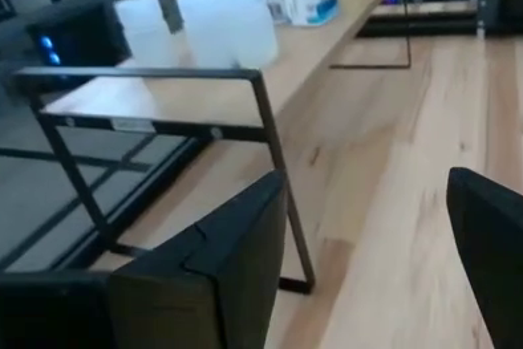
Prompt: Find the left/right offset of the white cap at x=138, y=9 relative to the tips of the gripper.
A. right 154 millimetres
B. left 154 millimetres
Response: B. left 154 millimetres

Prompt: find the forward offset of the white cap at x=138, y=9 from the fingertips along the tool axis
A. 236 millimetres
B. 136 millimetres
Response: A. 236 millimetres

